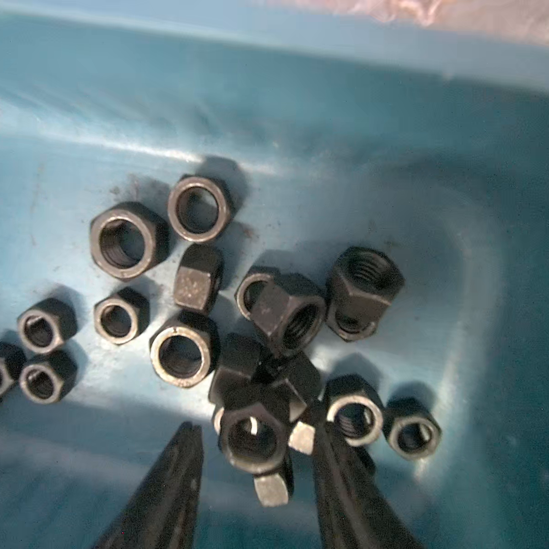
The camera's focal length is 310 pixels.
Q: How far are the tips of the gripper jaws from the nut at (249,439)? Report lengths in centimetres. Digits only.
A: 0.3
